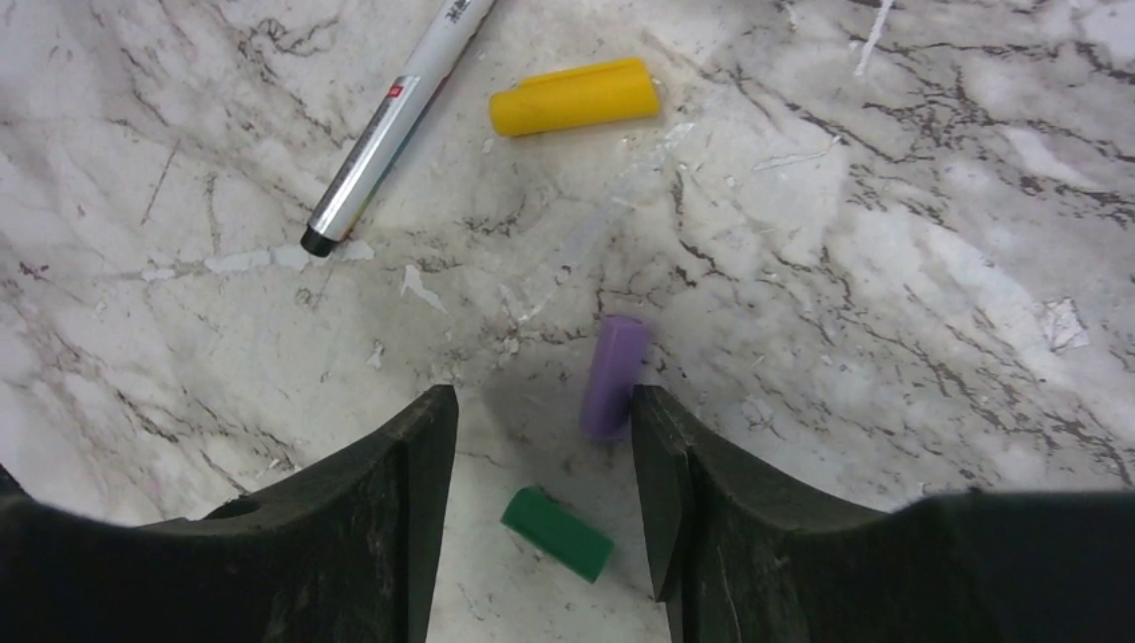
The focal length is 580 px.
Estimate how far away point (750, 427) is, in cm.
14.7
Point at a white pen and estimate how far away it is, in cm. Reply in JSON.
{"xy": [368, 164], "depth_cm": 15.7}
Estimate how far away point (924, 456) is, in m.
0.14
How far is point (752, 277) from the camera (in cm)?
14.2
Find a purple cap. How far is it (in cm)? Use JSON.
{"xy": [624, 334], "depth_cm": 14.6}
